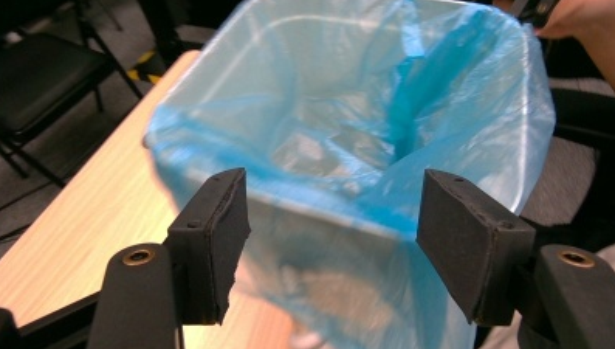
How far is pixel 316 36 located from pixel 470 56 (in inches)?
4.24

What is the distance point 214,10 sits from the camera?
1.593 m

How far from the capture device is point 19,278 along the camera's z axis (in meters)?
0.439

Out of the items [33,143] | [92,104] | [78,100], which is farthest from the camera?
[92,104]

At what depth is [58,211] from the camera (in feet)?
1.636

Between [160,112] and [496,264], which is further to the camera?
[160,112]

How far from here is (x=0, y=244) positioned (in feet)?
3.907

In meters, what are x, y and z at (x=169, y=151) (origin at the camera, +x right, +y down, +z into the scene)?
(-0.062, -0.010, 0.151)

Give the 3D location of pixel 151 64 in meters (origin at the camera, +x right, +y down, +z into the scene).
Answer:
(-0.816, -0.573, 1.748)

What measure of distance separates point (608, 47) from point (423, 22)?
22.9 cm

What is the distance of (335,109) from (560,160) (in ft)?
4.237

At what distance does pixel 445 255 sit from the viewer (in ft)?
0.288

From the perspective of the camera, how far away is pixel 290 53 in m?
0.258

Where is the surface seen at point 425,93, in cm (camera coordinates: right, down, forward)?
(8.3, -5.7, 23.9)

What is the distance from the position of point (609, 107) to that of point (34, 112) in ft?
4.289

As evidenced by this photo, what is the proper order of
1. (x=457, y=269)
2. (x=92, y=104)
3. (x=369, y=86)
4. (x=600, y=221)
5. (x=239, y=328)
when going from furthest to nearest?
1. (x=92, y=104)
2. (x=600, y=221)
3. (x=239, y=328)
4. (x=369, y=86)
5. (x=457, y=269)

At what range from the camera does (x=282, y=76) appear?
0.852ft

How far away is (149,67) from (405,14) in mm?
1806

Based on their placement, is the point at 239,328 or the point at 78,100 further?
the point at 78,100

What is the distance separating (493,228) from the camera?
0.232 ft

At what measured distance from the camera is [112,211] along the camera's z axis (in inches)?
19.35

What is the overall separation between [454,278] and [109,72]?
4.329 feet

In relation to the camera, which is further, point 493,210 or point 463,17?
point 463,17
